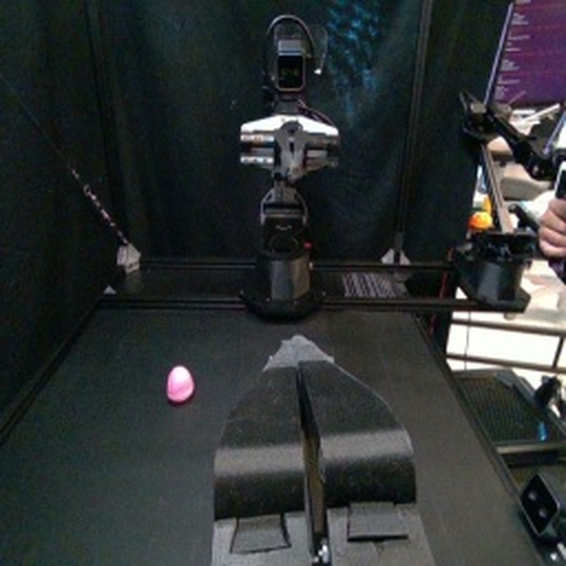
Do you think the spot at x=142, y=447 or the spot at x=248, y=242 is closer to the camera? the spot at x=142, y=447
What's the 3D distance the spot at x=142, y=447 to the spot at x=105, y=306? 431 mm
Pick the farther one: the spot at x=447, y=186 or the spot at x=105, y=306. the spot at x=447, y=186
Is the camera closer to the spot at x=118, y=204 than to the spot at x=56, y=487? no
Using depth, how far is the spot at x=118, y=204 from the spot at x=186, y=140? 238 mm
